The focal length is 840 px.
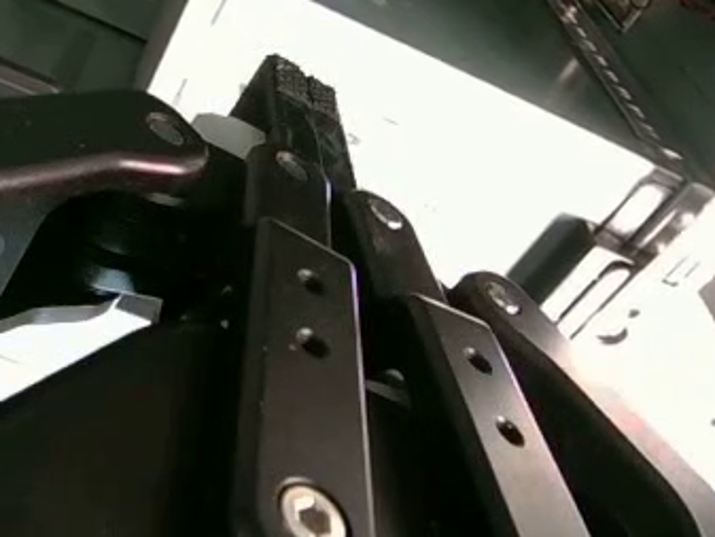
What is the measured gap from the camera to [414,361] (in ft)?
0.331

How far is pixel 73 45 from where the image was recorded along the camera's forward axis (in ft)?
1.071

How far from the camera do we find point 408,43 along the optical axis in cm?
20.7

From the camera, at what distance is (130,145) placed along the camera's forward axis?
0.105 m

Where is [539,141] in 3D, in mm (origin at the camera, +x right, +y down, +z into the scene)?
(47, -33, 225)

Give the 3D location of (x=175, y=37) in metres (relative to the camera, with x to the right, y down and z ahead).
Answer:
(-0.044, -0.056, 0.197)

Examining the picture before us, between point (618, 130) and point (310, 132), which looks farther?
point (618, 130)

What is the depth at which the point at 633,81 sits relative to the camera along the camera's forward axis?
0.283 meters

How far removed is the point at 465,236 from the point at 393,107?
0.154 feet

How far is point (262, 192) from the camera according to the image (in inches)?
4.61

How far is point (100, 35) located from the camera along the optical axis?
34.2 cm

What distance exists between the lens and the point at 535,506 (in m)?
0.081

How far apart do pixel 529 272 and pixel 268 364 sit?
18.1 cm

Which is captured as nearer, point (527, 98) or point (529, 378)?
point (529, 378)

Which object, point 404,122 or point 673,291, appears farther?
point 673,291

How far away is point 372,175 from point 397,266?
0.107 meters

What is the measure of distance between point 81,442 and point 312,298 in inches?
1.27

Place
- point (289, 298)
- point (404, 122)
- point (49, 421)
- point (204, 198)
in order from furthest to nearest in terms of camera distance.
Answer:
point (404, 122)
point (204, 198)
point (289, 298)
point (49, 421)

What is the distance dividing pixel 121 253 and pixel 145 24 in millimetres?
262

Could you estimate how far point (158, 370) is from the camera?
3.28 inches

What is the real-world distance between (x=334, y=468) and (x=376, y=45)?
0.149 metres

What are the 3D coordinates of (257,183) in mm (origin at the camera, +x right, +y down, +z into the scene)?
(-14, -12, 119)

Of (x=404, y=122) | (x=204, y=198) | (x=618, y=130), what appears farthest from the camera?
(x=618, y=130)
